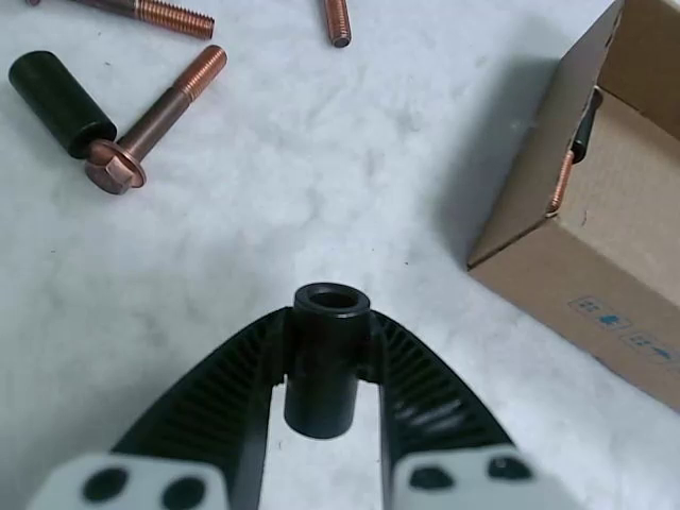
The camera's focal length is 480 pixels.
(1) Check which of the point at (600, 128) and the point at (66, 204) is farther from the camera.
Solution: the point at (600, 128)
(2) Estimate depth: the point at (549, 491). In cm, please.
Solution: 7.3 cm
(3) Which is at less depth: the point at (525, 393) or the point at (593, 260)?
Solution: the point at (593, 260)
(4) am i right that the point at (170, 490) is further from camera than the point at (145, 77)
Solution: no
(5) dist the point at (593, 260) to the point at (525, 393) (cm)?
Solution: 5.9 cm
